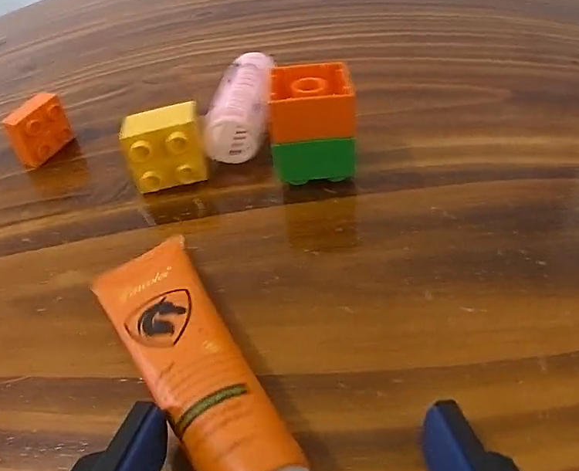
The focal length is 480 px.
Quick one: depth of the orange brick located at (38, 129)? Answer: 9.1 in
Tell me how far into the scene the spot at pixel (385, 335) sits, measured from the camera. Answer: 5.6 in
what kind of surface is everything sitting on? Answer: a shiny brown wood-grain surface
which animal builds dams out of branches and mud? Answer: a beaver
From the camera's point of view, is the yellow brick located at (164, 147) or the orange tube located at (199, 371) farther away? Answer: The yellow brick
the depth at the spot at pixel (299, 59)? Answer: 11.5 in
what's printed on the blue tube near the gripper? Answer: the tube's orange, with a dark shield-shaped logo
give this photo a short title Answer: toy bricks and tubes on a table
